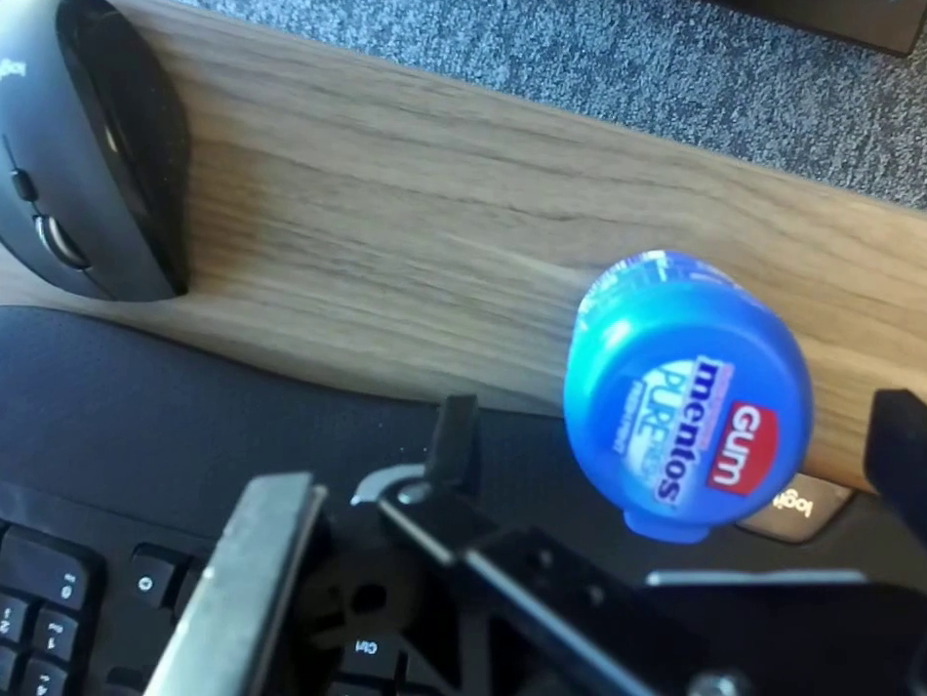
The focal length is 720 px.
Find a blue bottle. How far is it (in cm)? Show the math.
Pixel: (689, 387)
Endpoints: (586, 473), (774, 313)
Size in the image = √((774 - 586)² + (473 - 313)²) = 247 px
Actual size ≈ 5.3 cm
Depth = focal length × actual size / size in the image = 720 × 5.3 / 247 = 15.4 cm
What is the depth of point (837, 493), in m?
0.231
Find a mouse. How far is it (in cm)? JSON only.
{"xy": [68, 123], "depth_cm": 21.2}
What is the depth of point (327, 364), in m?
0.258
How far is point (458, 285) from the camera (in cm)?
25.0
